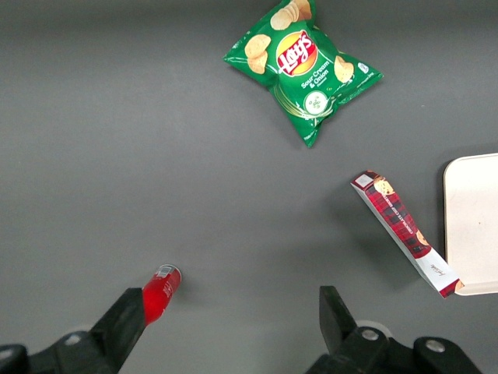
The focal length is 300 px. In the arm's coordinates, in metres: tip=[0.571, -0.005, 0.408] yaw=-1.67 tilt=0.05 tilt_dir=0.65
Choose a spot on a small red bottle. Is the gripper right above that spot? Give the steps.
Small red bottle: at (158, 291)
Where the gripper would land: (251, 191)
Offset right in the image ≈ -0.150 m
Offset up in the image ≈ -0.151 m
Image right, in the arm's axes = (cos(yaw), sin(yaw)) = (cos(-1.67), sin(-1.67)) = (-0.099, -0.995)
Image up, in the arm's axes = (-sin(yaw), cos(yaw)) = (0.995, -0.099)
Move = offset right · image right + offset up · image up = -0.150 · (-0.099, -0.995) + (-0.151) · (0.995, -0.099) = (-0.135, 0.164) m
Target = tip + move = (0.571, -0.005) + (-0.135, 0.164) = (0.436, 0.159) m
Length of the move = √((-0.135)² + 0.164²) = 0.212 m
Lined up (within 0.02 m)? 0.212 ≥ 0.02, so no
